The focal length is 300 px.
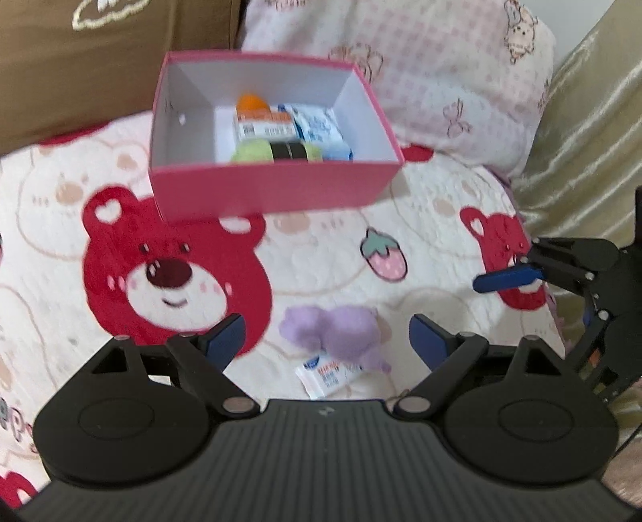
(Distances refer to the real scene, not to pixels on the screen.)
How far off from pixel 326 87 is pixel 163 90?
0.846ft

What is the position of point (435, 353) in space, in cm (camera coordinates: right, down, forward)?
(4.5, 4.1, 11.1)

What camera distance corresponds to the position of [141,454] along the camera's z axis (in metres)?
0.04

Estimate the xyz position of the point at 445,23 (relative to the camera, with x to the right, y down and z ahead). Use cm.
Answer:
(20.1, -38.0, 36.3)

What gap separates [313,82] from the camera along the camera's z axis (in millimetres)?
421

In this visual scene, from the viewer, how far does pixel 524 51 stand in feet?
1.28

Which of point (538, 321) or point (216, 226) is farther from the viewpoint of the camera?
point (538, 321)

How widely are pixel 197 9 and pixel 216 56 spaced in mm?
90

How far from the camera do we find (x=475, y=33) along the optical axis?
373mm

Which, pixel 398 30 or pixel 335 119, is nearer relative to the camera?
pixel 398 30

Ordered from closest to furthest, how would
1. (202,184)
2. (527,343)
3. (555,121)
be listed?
(527,343) → (202,184) → (555,121)

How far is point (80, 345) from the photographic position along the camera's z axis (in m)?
0.22

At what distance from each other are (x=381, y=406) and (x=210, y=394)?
0.04 m

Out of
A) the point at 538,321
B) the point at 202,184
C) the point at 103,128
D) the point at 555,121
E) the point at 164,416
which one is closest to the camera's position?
the point at 164,416

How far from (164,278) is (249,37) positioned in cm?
37.9

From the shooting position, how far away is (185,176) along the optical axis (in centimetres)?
25.8

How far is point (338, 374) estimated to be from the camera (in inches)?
11.94

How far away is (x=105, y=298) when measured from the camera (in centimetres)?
26.4

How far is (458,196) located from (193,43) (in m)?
0.51

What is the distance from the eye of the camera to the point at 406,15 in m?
0.35

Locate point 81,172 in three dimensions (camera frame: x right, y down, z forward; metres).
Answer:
(-0.342, -0.111, 0.308)

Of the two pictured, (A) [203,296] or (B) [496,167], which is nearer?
(A) [203,296]

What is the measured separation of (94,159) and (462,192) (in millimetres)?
625
